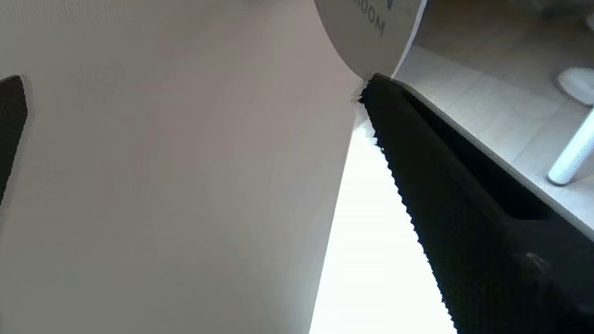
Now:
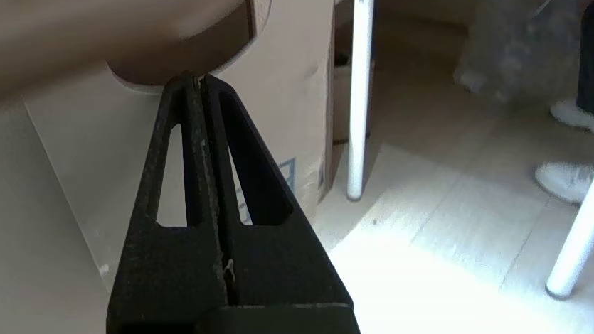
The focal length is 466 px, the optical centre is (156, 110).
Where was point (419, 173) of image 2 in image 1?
[441, 72]
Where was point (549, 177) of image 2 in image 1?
[572, 80]
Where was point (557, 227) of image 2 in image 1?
[567, 126]
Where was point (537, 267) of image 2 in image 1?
[542, 160]
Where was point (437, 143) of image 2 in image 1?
[463, 45]
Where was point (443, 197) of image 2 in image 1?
[461, 94]
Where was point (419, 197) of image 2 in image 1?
[438, 93]
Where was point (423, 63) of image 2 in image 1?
out of view
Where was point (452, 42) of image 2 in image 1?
out of view
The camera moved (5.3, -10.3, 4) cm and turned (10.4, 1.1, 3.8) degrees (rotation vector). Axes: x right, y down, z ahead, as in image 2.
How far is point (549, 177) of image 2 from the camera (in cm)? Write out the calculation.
Same point in image 1: (572, 80)
Lens distortion: too large to triangulate
Depth by eye ≈ 122.1 cm
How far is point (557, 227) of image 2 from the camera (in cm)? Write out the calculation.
Same point in image 1: (567, 126)
Lens distortion: too large to triangulate
Depth by eye ≈ 114.5 cm
